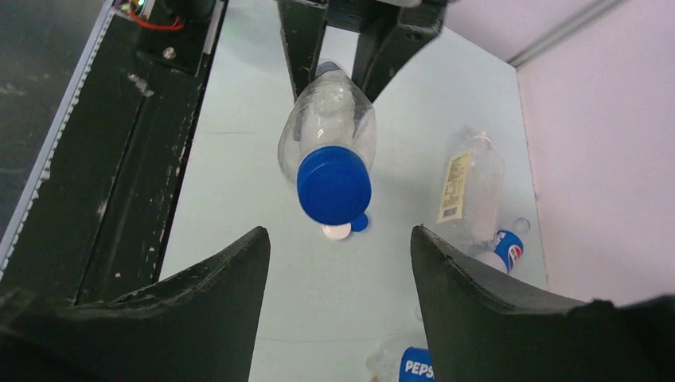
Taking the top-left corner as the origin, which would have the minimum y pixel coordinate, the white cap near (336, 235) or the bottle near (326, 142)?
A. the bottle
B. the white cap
A
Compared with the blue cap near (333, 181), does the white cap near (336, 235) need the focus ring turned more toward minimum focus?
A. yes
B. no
B
